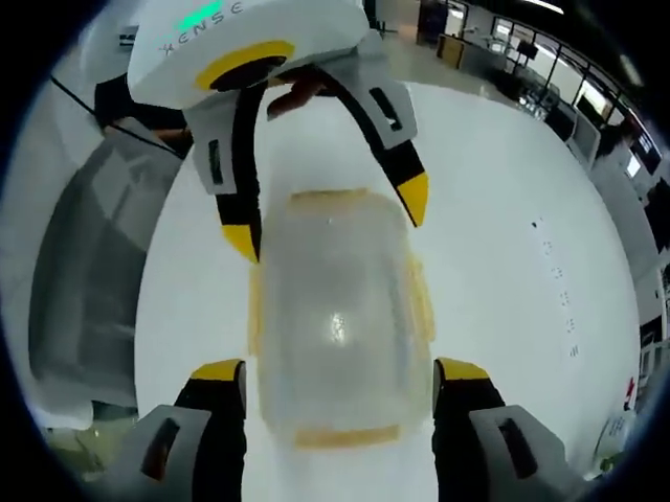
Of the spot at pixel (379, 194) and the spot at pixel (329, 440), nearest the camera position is the spot at pixel (329, 440).
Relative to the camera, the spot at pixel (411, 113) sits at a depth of 0.089 meters.
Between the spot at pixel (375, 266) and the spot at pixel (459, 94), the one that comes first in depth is the spot at pixel (375, 266).
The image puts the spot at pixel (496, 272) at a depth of 0.215 meters.
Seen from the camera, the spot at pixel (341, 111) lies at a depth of 0.360 meters.
